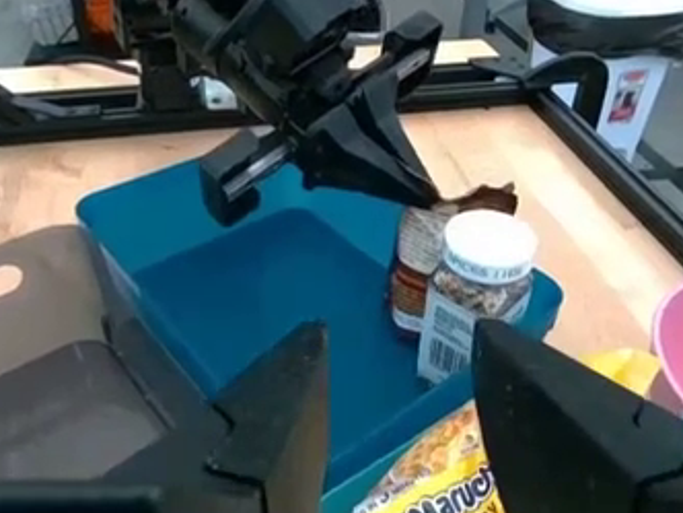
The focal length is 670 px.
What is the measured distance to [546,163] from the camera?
59.0 centimetres

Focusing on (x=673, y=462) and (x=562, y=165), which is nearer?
(x=673, y=462)

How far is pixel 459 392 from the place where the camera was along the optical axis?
0.306 metres

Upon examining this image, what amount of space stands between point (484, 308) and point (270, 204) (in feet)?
0.794

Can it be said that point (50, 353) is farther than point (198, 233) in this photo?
No

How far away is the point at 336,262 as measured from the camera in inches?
18.88

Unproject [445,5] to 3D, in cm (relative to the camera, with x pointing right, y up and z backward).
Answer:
(49.7, 120.4, -314.3)

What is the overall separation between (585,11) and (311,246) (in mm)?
1477

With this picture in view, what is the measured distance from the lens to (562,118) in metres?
0.625

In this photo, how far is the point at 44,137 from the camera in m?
0.599

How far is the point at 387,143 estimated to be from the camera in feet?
1.236

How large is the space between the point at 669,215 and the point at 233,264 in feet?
1.079

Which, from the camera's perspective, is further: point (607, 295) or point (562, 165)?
point (562, 165)

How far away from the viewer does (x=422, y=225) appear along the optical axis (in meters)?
0.376

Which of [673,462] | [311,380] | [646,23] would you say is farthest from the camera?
[646,23]

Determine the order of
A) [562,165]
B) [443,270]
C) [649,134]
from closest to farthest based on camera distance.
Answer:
1. [443,270]
2. [562,165]
3. [649,134]

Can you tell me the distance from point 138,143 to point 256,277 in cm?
22.3

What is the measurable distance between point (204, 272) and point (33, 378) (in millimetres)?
129

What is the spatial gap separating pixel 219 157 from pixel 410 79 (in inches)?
5.87

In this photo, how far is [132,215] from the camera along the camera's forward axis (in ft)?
1.466

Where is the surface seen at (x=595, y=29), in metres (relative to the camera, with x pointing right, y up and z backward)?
(0.654, 0.584, -1.693)

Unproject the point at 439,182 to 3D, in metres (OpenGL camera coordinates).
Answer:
(0.082, 0.063, -0.563)

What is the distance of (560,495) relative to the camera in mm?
75
